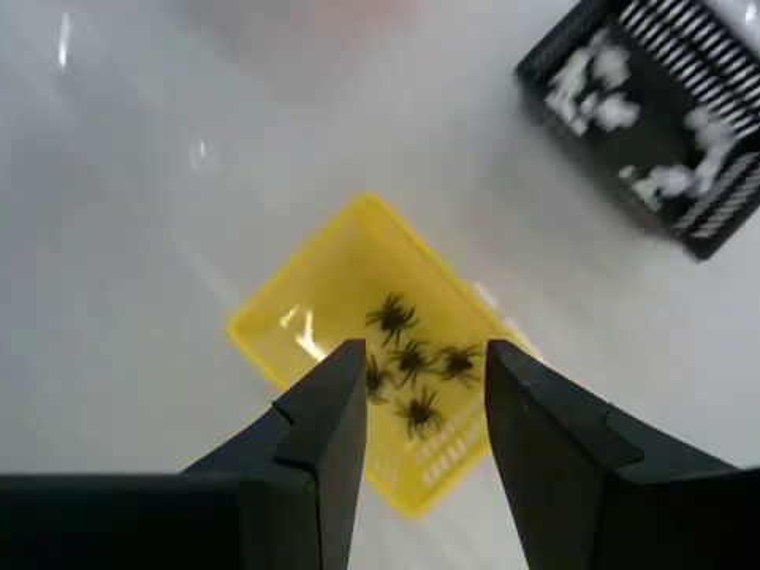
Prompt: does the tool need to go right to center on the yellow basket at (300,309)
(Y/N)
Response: N

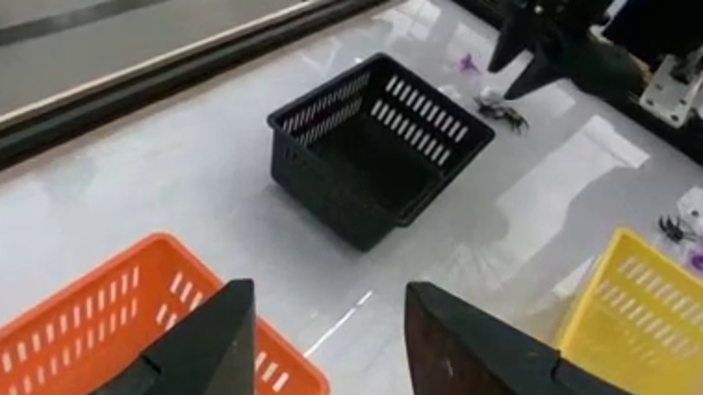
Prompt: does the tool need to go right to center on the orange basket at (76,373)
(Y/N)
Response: N

